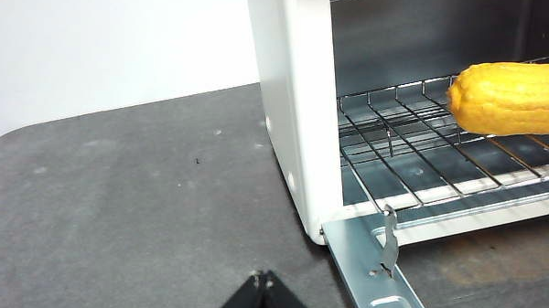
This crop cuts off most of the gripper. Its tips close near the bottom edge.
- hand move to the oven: 101 mm to the right / 58 mm up / 353 mm forward
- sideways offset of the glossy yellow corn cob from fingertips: 139 mm to the right
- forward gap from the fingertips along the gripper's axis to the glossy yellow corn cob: 151 mm
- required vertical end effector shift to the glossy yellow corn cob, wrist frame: 41 mm up
